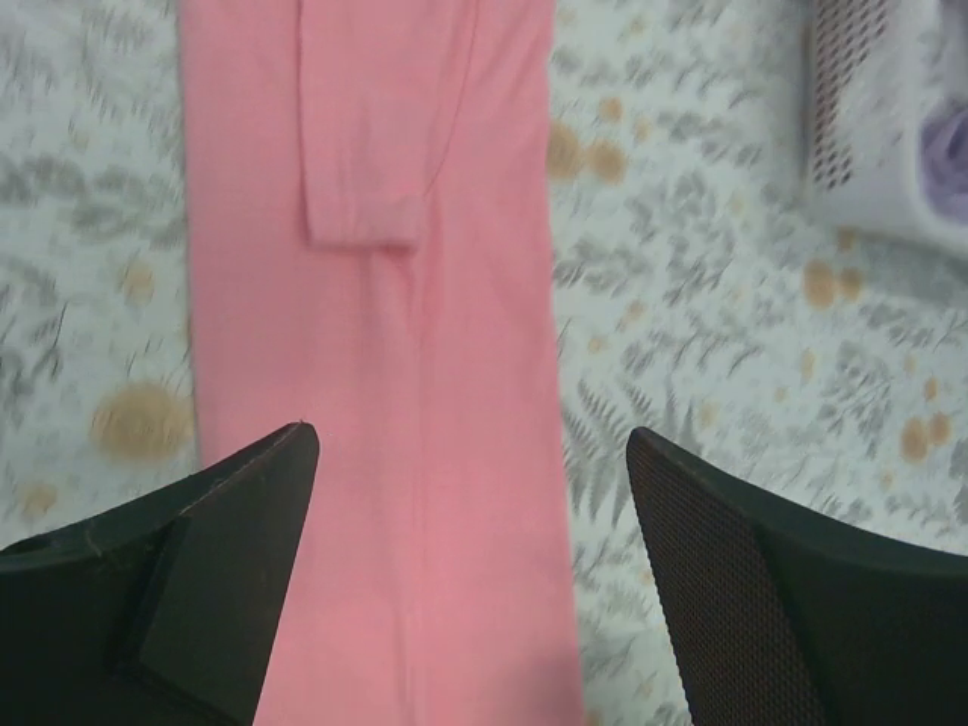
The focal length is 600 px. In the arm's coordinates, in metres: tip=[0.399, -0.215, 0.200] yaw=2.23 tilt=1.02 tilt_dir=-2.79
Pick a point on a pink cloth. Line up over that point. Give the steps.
Pink cloth: at (368, 135)
Where the gripper would land: (318, 424)
Offset right in the image ≈ 0.023 m
Offset up in the image ≈ 0.160 m
Image right, in the arm's axes = (cos(yaw), sin(yaw)) = (cos(2.23), sin(2.23)) = (-0.612, 0.790)
Image up, in the arm's axes = (-sin(yaw), cos(yaw)) = (-0.790, -0.612)
Move = offset right * image right + offset up * image up = 0.023 * (-0.612, 0.790) + 0.160 * (-0.790, -0.612) = (-0.140, -0.080) m
New position = tip + move = (0.399, -0.215) + (-0.140, -0.080) = (0.259, -0.295) m
Length of the move = sqrt((-0.140)^2 + (-0.080)^2) = 0.161 m
Lined up before the move (within 0.02 m)? 0.161 >= 0.02, so no
